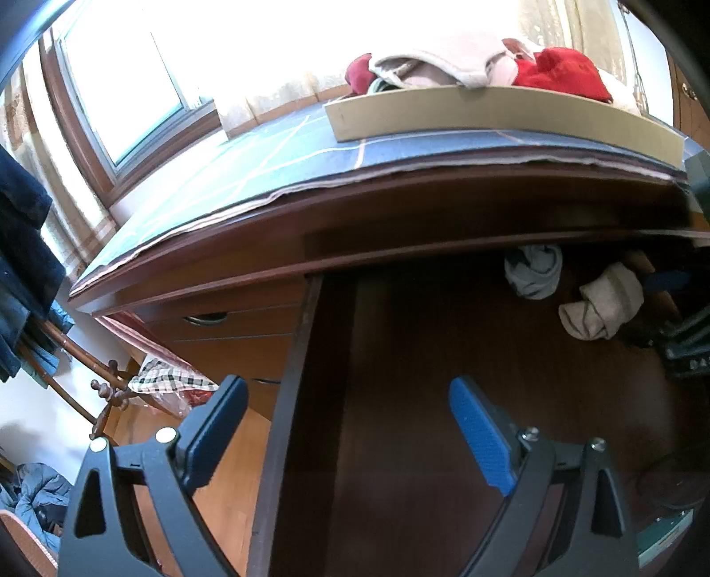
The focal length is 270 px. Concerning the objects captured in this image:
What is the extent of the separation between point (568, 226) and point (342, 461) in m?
0.233

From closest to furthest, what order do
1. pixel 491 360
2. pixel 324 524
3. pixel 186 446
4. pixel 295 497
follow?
pixel 186 446 < pixel 295 497 < pixel 324 524 < pixel 491 360

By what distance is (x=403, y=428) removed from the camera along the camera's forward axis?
19.0 centimetres

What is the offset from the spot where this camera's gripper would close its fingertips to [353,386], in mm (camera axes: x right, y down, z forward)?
(6, 36, 93)

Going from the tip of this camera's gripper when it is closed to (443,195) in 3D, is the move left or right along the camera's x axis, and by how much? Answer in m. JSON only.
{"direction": "right", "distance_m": 0.049}

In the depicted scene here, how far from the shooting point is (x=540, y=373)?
0.593 ft

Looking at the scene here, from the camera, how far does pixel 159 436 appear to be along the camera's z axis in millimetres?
63

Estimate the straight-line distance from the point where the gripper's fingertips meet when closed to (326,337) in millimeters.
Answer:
67

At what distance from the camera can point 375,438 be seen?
190 millimetres

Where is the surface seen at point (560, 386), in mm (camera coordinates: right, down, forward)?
(177, 69, 167)

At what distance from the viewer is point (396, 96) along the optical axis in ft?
0.474

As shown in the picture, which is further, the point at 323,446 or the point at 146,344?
the point at 146,344

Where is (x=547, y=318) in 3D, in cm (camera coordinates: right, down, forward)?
(19.4, 1.5, 21.2)

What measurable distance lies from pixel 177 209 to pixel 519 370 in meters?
0.334

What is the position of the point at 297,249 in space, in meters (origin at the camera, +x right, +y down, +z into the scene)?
(-0.032, -0.035, 0.171)

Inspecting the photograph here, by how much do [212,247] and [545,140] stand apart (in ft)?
0.747

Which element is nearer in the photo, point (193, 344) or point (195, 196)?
point (195, 196)

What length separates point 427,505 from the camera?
0.146 meters

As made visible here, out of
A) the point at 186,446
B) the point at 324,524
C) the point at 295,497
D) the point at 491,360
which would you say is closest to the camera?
the point at 186,446

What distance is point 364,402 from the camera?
0.212 m

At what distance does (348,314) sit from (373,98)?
18.5 cm

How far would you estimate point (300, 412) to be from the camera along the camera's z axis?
0.143 m

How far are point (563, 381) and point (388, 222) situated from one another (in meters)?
0.195

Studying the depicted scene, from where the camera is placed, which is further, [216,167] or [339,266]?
[216,167]

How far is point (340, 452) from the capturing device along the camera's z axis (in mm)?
189

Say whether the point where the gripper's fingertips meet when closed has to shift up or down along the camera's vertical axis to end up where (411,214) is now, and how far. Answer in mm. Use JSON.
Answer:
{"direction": "up", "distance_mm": 83}

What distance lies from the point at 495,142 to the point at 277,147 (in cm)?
21.1
